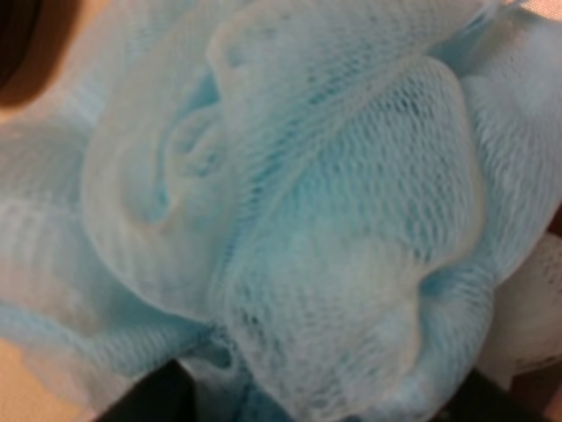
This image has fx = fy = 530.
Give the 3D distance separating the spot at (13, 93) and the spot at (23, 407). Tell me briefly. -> Estimated: 14.0 cm.
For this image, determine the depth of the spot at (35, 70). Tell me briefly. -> Around 22.9 cm.
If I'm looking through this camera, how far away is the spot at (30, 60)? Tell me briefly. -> Approximately 22.8 cm.
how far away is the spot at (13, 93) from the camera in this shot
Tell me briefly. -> About 23.1 cm from the camera.
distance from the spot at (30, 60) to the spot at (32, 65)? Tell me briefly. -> Around 0.2 cm.
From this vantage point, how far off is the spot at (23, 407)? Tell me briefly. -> The depth is 24.5 cm.
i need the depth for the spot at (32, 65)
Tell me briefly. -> Depth: 22.9 cm.
